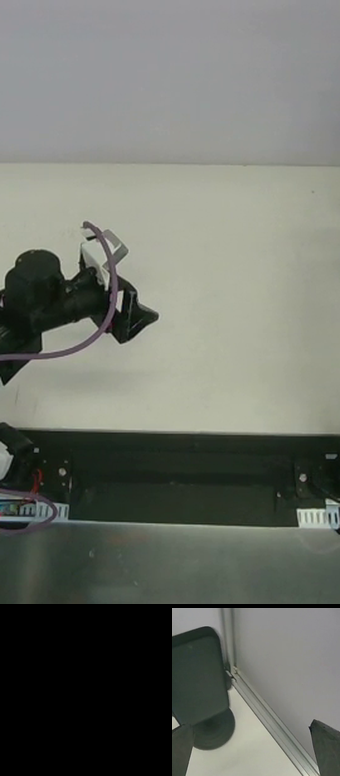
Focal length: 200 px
For alignment with the phone stand located at x=216, y=730, what lateral step should the arm take? A rough figure will do.

left 0.08 meters

Give me the side offset to the metal rail located at x=279, y=730, measured from the fingertips. A rough figure will do.

right 0.06 meters

Along the tool's pointing axis, how far past the tip is the metal rail located at x=279, y=730? A rough figure will do.

0.15 meters

